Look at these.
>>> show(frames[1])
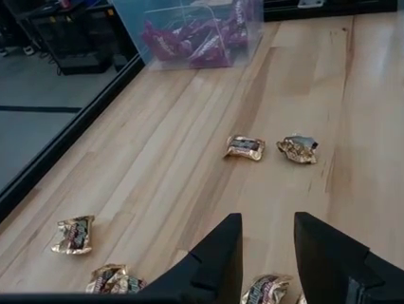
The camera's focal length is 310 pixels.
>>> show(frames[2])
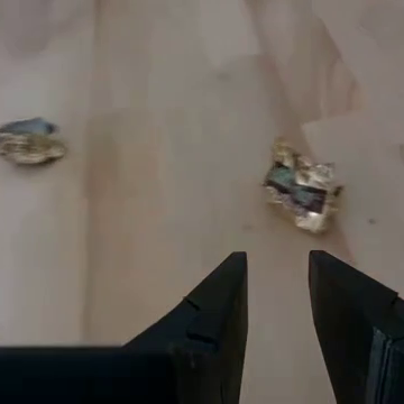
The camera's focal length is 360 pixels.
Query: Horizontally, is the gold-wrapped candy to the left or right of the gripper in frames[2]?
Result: right
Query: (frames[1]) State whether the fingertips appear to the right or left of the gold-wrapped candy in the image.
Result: right
